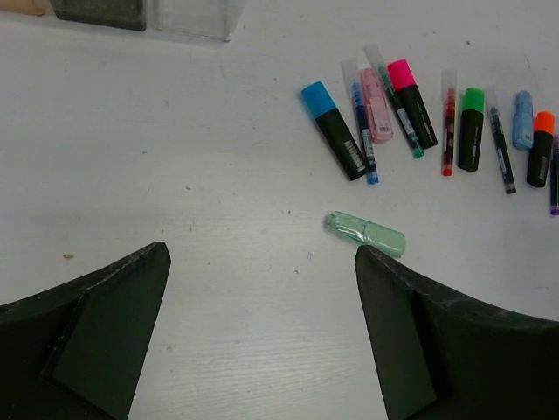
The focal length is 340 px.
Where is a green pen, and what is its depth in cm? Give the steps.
Location: (377, 63)
Endpoints: (369, 44), (420, 157)
Apparent size = √((420 − 369)² + (157 − 44)²) = 124 px
Actual size ≈ 14.4 cm
Distance from the camera = focal length × actual size ÷ apparent size = 340 × 14.4 ÷ 124 = 39.5 cm
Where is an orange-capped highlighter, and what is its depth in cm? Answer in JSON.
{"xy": [544, 124], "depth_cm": 44.9}
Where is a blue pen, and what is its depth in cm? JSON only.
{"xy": [350, 69], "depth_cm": 38.1}
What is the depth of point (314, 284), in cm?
31.7
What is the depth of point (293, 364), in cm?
29.7
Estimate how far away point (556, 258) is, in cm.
42.5
